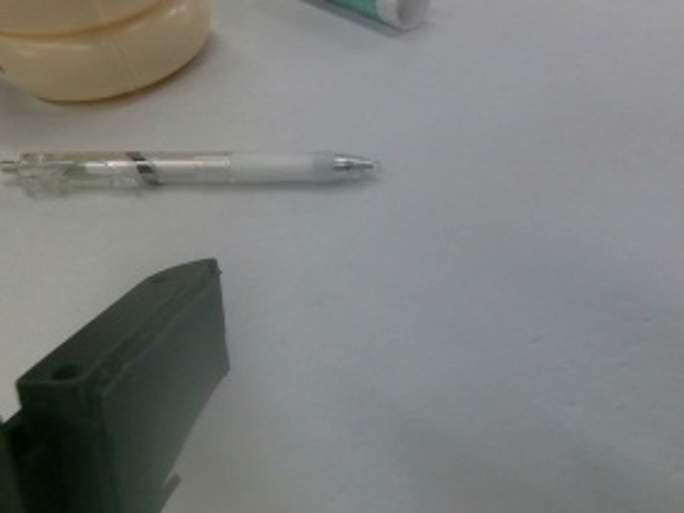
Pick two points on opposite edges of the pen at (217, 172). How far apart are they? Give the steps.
True span ≈ 14.6 cm
Edges: (3, 172), (372, 172)
Span in pixels = 372 − 3 = 369 px
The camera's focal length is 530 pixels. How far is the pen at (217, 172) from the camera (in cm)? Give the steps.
Distance from the camera = focal length × true span ÷ span in pixels = 530 × 14.6 ÷ 369 = 21.0 cm
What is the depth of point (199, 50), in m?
0.28
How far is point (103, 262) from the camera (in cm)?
17.5
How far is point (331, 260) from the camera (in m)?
0.17
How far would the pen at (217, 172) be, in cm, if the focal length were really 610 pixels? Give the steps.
Distance from the camera = focal length × true span ÷ span in pixels = 610 × 14.6 ÷ 369 = 24.1 cm
